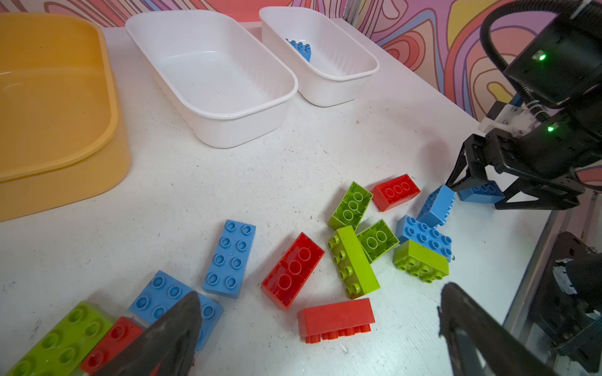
**Question:** If the robot's rightward approach in the camera view was meant to end in line with the studs-up blue brick at column 229, row 263, which error did it make, overshot or stopped short?
**Answer:** overshot

**Question:** Suppose the on-edge lime green brick at column 356, row 273 is rotated so it points at the studs-up blue brick at column 229, row 263. Does it then point right or left in the camera's view?
**Answer:** left

**Question:** Which half of the photo would a careless crop have to discard to lose the part of the yellow tub at column 66, row 158, right or left?
**Answer:** left

